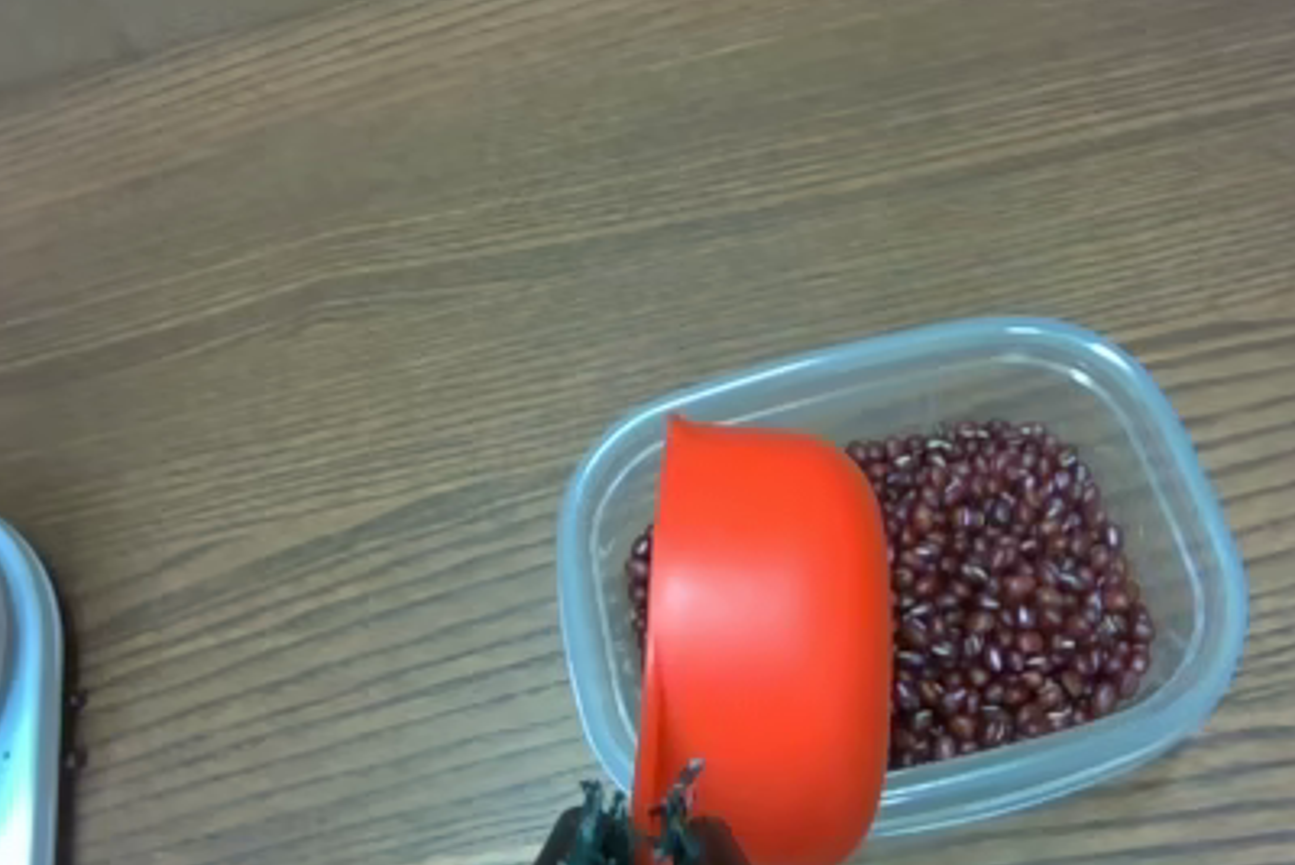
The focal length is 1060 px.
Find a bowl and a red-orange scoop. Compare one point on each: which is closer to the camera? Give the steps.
Bowl: at (1021, 370), depth ≈ 28.0 cm
Red-orange scoop: at (768, 562), depth ≈ 11.8 cm
Comparison: 11.8 < 28.0
Closer to the camera: red-orange scoop
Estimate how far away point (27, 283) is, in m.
0.431
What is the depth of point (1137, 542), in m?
0.272
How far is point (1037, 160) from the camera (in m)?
0.384
